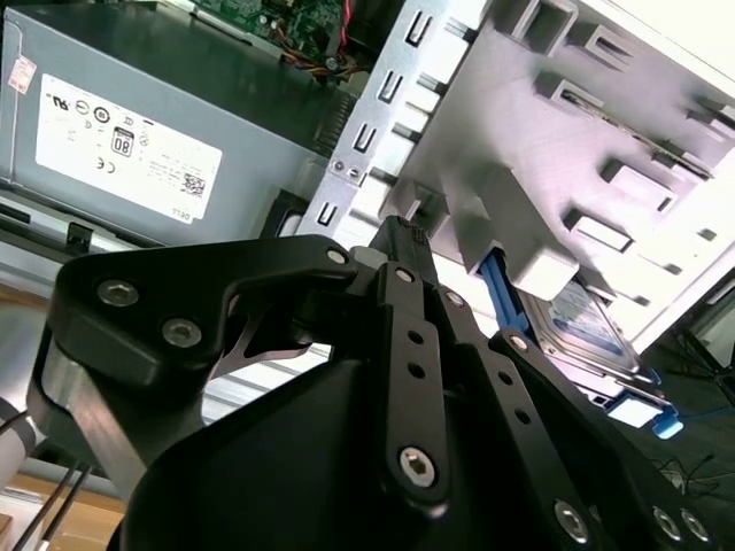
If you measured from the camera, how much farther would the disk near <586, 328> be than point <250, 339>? approx. 20.6 centimeters
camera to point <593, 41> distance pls approx. 28.9 centimeters
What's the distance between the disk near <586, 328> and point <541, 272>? approx. 9.4 centimeters
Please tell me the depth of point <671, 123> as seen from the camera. approx. 33.7 centimeters
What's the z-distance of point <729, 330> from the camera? approx. 127.4 centimeters
